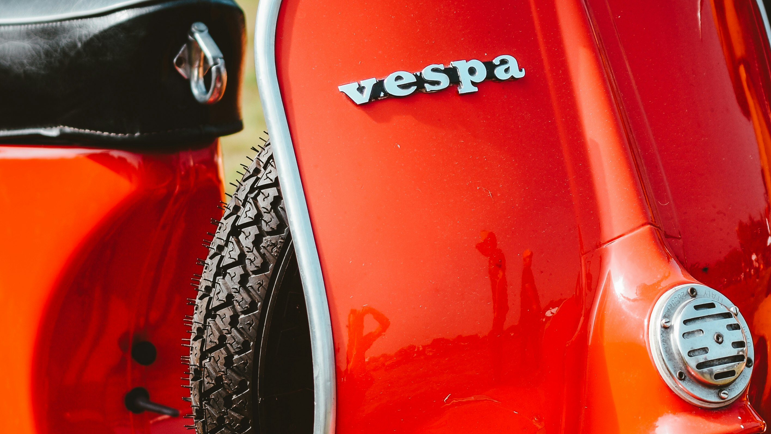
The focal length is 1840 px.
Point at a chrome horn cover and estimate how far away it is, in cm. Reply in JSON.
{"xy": [700, 346], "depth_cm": 126.7}
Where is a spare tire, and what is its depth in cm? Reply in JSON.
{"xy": [256, 370], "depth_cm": 136.7}
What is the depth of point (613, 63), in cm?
134.8
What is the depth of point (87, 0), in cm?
163.6
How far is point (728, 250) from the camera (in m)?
1.358
